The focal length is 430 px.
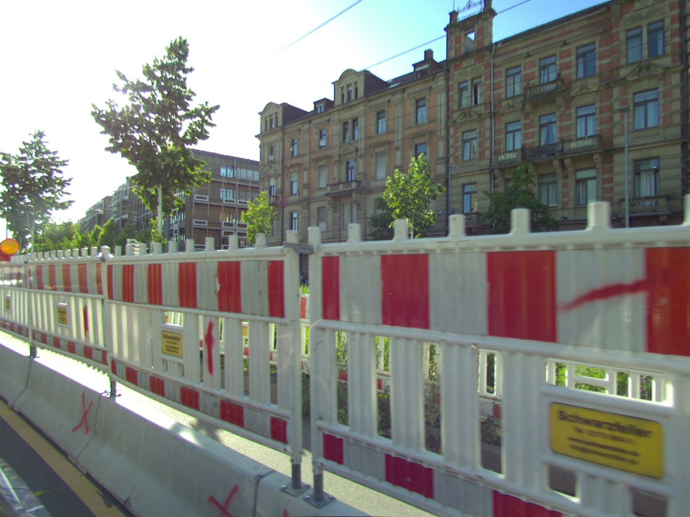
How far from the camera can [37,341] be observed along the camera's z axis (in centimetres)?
877

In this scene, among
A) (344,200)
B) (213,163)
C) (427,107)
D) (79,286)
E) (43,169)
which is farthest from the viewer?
(344,200)

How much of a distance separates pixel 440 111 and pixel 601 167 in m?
28.8

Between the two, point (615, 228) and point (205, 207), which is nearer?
point (205, 207)

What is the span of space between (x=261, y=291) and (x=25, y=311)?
16.5 metres

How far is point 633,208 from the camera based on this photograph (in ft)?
77.1

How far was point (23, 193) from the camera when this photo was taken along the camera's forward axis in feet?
48.9

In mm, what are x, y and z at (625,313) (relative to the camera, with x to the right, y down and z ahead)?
(7111, 1365, 10978)

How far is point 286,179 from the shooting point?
44968 millimetres

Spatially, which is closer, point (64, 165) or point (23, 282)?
point (23, 282)

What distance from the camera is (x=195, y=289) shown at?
2611 cm

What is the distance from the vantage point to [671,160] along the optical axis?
23.3 m

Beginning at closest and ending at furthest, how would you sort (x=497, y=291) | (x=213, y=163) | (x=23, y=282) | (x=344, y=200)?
1. (x=213, y=163)
2. (x=23, y=282)
3. (x=497, y=291)
4. (x=344, y=200)

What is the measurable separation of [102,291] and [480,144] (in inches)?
127

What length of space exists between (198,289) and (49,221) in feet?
35.9

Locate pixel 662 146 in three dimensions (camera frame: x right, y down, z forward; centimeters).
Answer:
(1729, -592, 2353)

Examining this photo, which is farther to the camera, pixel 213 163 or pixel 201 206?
pixel 201 206

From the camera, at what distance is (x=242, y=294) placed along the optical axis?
2358cm

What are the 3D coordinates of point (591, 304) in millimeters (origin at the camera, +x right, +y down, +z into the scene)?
(6401, 1177, 11244)

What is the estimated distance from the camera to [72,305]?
10428mm

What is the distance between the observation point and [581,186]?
27074mm

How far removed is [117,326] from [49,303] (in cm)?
463

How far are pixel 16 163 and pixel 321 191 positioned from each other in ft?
91.6
